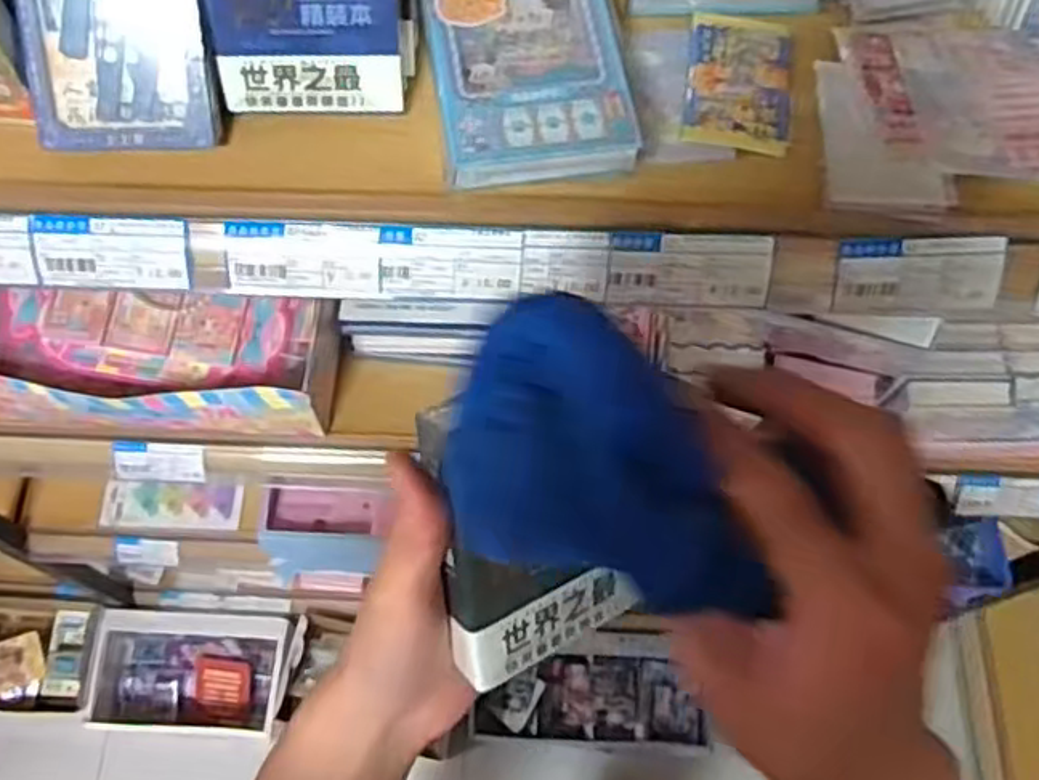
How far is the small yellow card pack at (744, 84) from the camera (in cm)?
48.2
